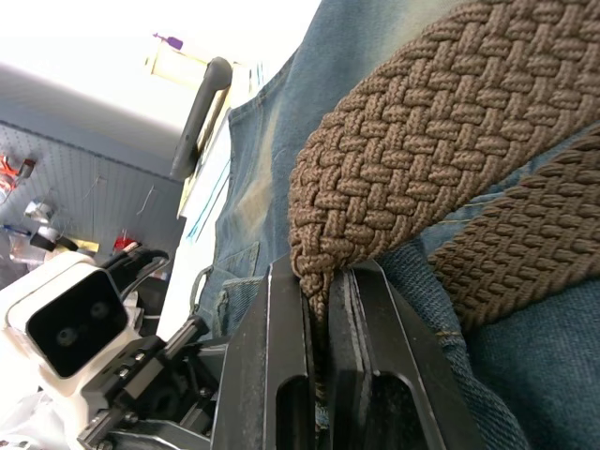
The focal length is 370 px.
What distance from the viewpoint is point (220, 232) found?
45.2 centimetres

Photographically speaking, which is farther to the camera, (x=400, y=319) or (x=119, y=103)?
(x=119, y=103)

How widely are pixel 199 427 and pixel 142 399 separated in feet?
0.106

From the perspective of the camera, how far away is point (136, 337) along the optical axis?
0.643 feet

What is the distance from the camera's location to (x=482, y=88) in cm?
6.8

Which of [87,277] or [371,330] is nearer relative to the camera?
[371,330]

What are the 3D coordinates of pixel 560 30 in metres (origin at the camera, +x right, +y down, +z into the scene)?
(0.050, -0.036, 0.064)

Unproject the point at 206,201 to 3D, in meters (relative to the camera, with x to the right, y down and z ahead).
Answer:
(-0.149, -0.039, 0.640)

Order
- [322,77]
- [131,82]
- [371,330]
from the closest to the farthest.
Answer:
[371,330] → [322,77] → [131,82]

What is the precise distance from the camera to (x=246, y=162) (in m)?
0.449

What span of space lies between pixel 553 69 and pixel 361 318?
0.192 ft

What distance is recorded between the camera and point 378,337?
2.41 inches

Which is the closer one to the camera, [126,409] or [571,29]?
[571,29]

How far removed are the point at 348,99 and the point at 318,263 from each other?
3.6cm

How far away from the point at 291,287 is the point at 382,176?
2.9 cm

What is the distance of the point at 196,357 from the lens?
184 millimetres

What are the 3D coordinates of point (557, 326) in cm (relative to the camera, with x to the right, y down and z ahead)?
(7.6, 2.9, 9.8)

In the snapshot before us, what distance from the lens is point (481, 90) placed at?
0.222 feet

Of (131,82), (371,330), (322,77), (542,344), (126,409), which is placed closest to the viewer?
(371,330)

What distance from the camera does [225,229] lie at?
1.434 ft

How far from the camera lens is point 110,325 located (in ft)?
0.588

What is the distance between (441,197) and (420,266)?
3.8 cm

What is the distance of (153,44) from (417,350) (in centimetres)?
84.4
